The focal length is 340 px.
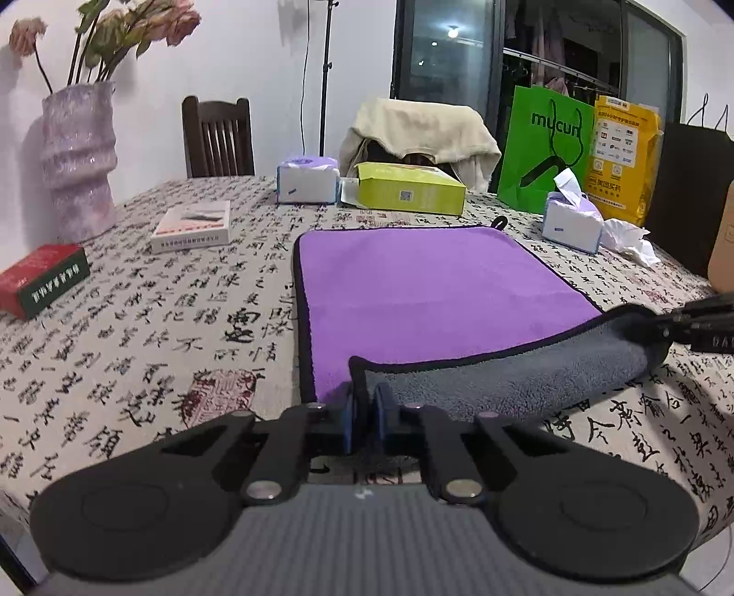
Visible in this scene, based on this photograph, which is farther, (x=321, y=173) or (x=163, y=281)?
(x=321, y=173)

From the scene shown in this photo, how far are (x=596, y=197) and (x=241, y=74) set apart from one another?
123.7cm

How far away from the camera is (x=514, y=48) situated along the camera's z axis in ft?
7.55

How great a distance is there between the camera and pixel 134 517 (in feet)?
0.14

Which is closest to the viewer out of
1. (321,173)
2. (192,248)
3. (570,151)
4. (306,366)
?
(306,366)

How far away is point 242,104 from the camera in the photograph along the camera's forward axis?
104.4cm

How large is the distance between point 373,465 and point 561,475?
0.10 meters

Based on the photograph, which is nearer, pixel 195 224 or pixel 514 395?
pixel 514 395

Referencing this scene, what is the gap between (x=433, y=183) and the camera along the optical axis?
50.4cm

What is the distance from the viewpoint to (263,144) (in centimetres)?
132.3

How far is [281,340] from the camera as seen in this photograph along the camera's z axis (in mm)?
225

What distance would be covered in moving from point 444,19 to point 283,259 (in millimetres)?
2160

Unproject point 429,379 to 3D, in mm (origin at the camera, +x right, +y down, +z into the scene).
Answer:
(35, 40, 180)

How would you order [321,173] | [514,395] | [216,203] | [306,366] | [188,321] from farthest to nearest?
1. [321,173]
2. [216,203]
3. [188,321]
4. [306,366]
5. [514,395]

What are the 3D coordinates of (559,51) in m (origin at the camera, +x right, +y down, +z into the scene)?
(1.878, -2.453, 2.198)

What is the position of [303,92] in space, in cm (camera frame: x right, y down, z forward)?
(-32.0, -111.2, 151.7)

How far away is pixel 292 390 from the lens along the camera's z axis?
0.19 metres

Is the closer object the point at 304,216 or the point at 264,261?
the point at 264,261

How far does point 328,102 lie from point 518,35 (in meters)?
2.30

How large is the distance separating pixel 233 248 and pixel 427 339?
0.802 feet

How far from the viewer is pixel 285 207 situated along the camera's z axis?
1.678ft

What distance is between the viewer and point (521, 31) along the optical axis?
220.2 cm

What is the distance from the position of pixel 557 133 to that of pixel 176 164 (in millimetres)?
927
